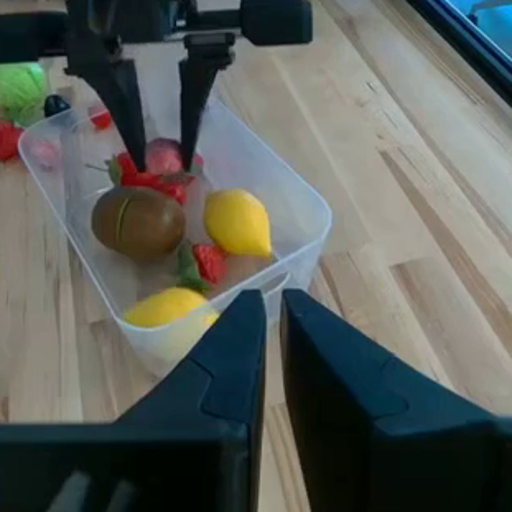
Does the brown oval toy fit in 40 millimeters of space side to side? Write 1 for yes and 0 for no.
0
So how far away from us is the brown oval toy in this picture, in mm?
around 355 millimeters
